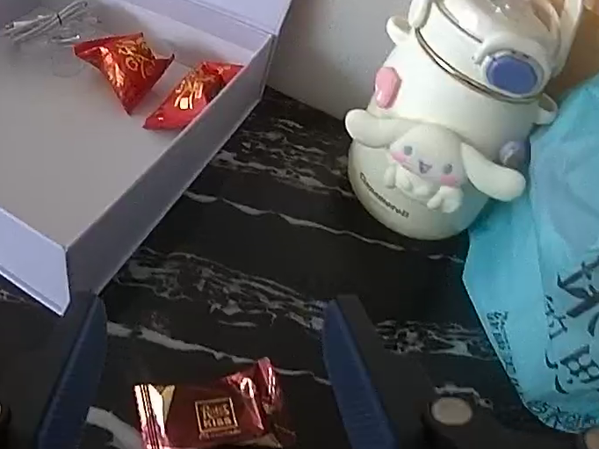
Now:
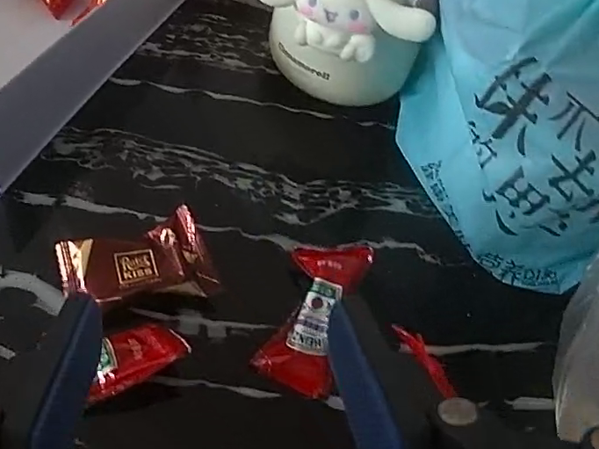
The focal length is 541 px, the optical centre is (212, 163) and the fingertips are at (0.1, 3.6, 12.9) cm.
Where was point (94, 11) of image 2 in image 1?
[180, 128]
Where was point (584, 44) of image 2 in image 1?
out of view
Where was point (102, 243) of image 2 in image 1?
[183, 390]
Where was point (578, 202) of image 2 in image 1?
out of view
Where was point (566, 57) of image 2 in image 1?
out of view
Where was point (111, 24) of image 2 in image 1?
[195, 141]
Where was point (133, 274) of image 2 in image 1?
[213, 423]
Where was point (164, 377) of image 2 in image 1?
out of view
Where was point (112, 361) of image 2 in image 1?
out of view
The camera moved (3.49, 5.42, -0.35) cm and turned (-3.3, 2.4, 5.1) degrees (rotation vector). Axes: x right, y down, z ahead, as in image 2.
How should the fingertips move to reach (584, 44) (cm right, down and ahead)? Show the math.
In image 1: out of view, so can't triangulate
Depth by eye ≈ 17.8 cm
Right of the camera ≈ 15.1 cm
Down from the camera ≈ -4.8 cm
Offset = (right, down, depth) − fingertips = (15.1, -4.8, 17.8) − (0.1, 3.6, 12.9) = (15.0, -8.4, 4.9) cm
Would closing now pinch that exact spot? no
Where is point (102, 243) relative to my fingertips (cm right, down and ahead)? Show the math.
In image 1: (183, 390)
Lens distortion: too large to triangulate
Depth by eye ≈ 23.6 cm
Right of the camera = (x − centre x) × depth ÷ focal length = (102 − 212) × 23.6 ÷ 541 = -4.8 cm
Down from the camera = (y − centre y) × depth ÷ focal length = (243 − 163) × 23.6 ÷ 541 = 3.5 cm
Offset = (right, down, depth) − fingertips = (-4.8, 3.5, 23.6) − (0.1, 3.6, 12.9) = (-4.9, -0.1, 10.7) cm
Would closing now pinch that exact spot? no
